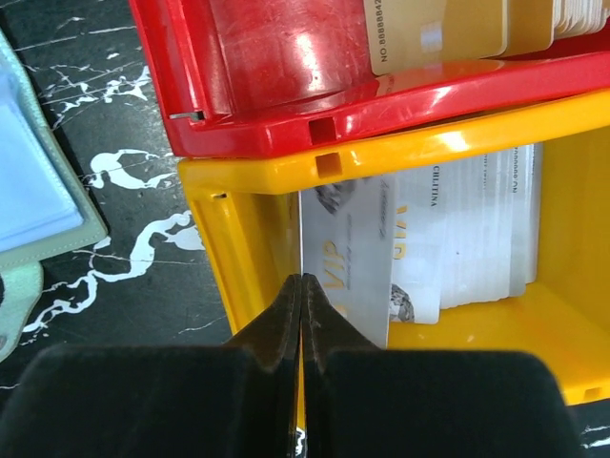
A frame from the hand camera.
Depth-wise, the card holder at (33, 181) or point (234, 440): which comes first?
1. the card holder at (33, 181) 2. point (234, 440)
2.
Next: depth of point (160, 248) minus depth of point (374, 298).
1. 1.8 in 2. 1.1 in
2.
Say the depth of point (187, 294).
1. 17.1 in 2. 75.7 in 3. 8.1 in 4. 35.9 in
3.
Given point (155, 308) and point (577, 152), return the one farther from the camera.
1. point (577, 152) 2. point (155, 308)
2.
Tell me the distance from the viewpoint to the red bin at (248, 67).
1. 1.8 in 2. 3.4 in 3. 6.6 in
3.
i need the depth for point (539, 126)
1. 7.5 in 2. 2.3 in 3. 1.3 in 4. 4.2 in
4.
